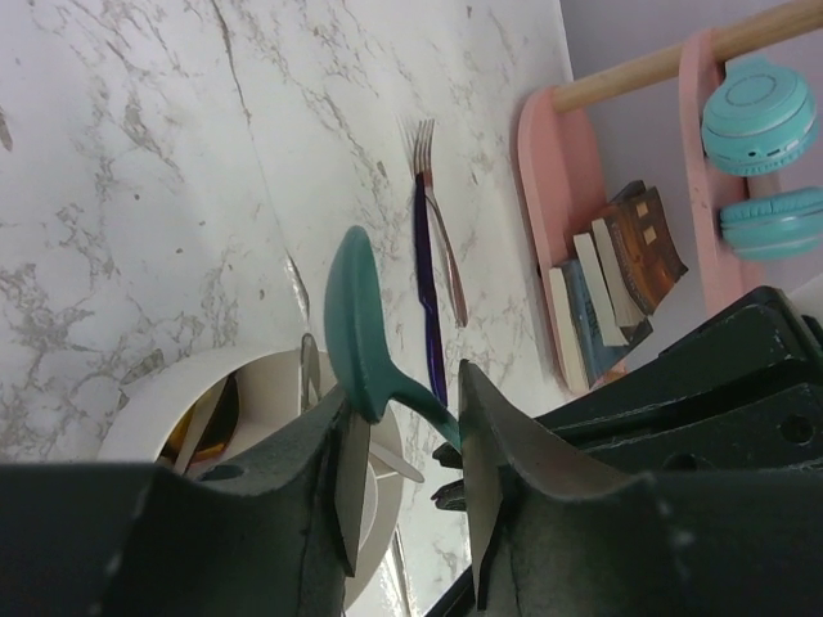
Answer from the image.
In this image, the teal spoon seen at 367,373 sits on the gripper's left.
